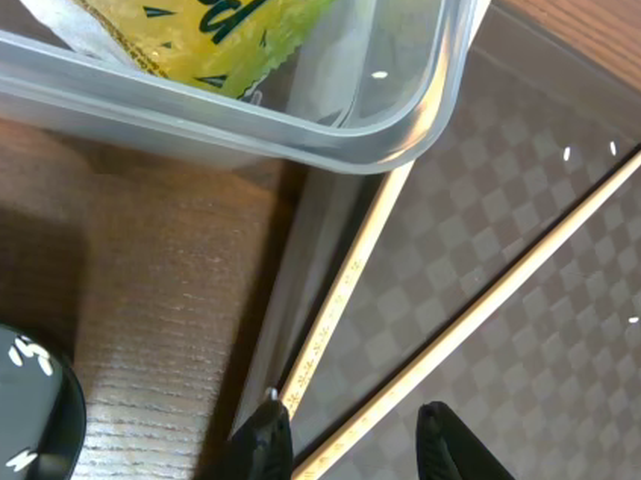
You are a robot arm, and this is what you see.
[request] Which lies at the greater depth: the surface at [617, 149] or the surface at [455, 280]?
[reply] The surface at [617, 149].
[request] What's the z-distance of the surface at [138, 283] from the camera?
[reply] Approximately 16.6 cm.
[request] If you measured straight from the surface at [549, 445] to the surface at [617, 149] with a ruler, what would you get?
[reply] Approximately 14.9 cm.
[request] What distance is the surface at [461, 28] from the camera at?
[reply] Approximately 9.0 cm.
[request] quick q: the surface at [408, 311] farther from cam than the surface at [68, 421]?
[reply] Yes.
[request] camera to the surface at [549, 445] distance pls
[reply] Approximately 22.3 cm.
